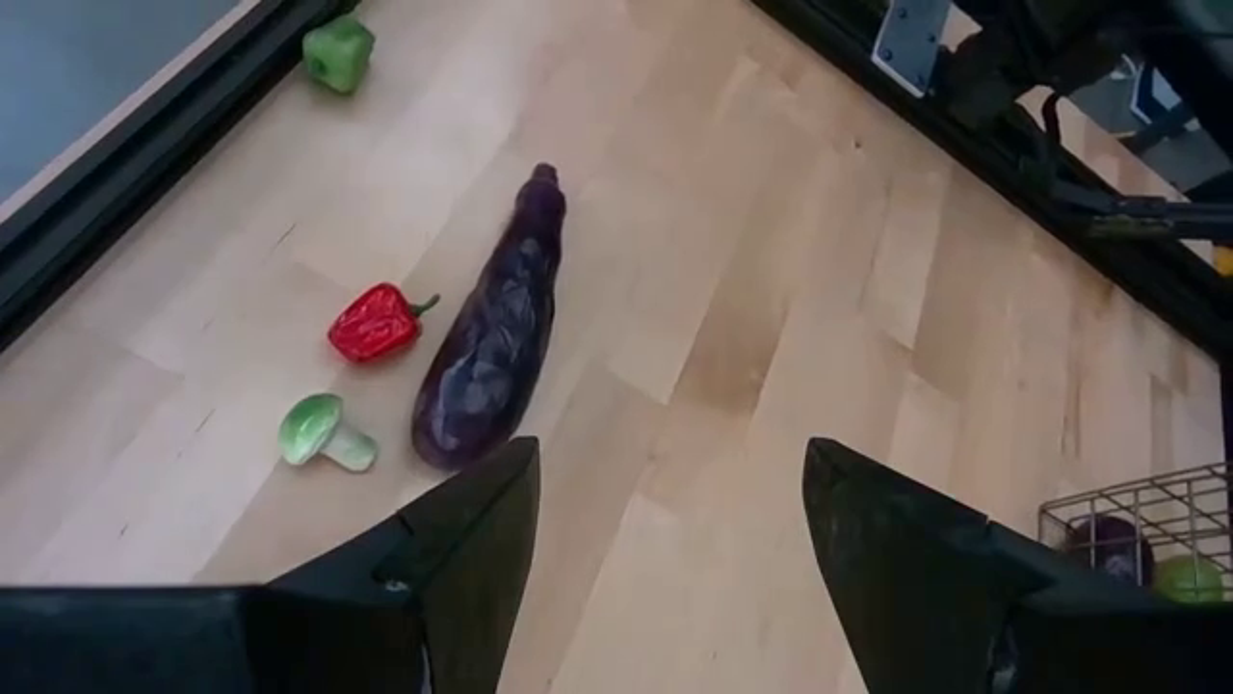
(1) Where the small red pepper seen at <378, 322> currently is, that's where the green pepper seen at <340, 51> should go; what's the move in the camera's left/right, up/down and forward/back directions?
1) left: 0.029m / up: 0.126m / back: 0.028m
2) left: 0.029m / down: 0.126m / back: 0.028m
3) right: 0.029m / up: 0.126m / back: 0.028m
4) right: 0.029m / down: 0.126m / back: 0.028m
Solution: 4
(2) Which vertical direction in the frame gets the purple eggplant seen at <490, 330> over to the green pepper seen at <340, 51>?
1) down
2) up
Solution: 2
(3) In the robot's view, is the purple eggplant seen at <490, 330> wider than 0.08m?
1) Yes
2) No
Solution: 2
